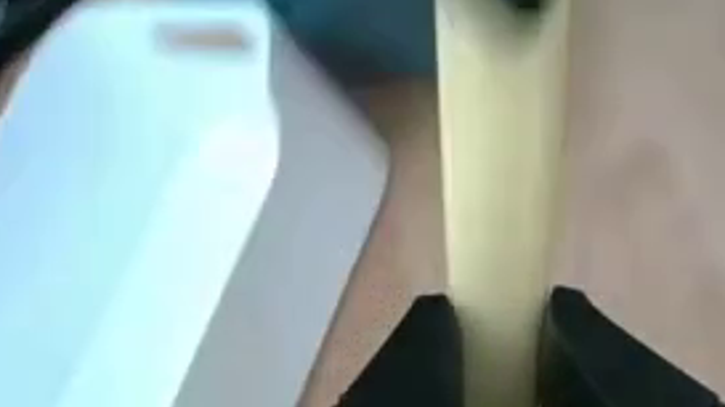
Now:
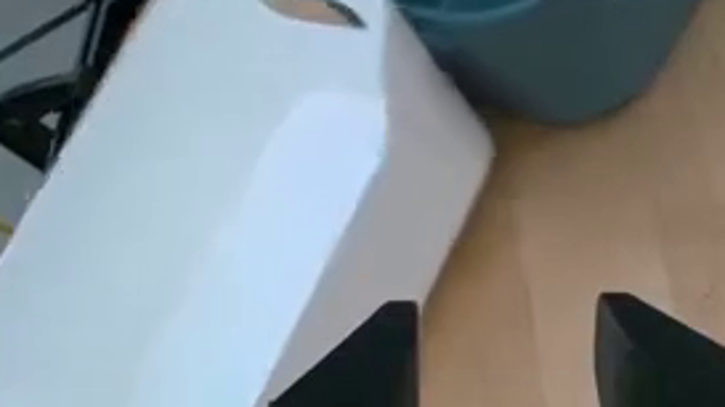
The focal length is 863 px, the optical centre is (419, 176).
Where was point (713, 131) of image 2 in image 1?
[569, 101]
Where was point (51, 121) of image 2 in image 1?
out of view
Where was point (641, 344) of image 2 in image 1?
on the gripper
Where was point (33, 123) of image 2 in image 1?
out of view
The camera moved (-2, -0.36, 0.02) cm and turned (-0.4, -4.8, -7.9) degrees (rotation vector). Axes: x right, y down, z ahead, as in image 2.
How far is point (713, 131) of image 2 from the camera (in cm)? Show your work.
In image 1: (569, 101)
Lens distortion: small
Corrected for the turn = (569, 101) rotated by (0.4, 4.8, 7.9) degrees = (654, 120)
Parallax in x = 654 - 713 = -59 px
Pixels from centre = 654 - 419 = 235 px
Depth = (focal length * move right - pixels from centre * move ahead) / parallax = (863 * (-2) - 235 * 0.02) / (-59) = (-1726 - 4.7) / (-59) = -1730.7 / (-59) = 29.3 cm
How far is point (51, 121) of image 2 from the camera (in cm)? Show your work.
In image 1: out of view, so can't triangulate
Estimated depth: about 52.3 cm
